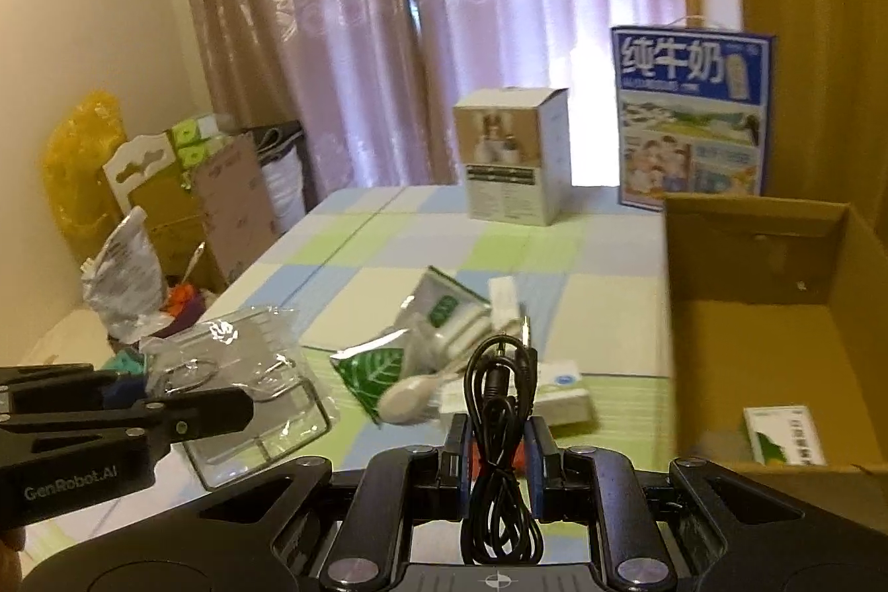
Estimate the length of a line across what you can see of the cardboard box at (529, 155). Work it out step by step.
Actual span: about 16.2 cm
Opposite edges: (461, 159), (569, 154)
Span in pixels = sqrt((569 - 461)^2 + (159 - 154)^2) = 108 px
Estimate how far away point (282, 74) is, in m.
1.613
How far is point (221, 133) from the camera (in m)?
1.356
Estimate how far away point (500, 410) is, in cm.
13.6
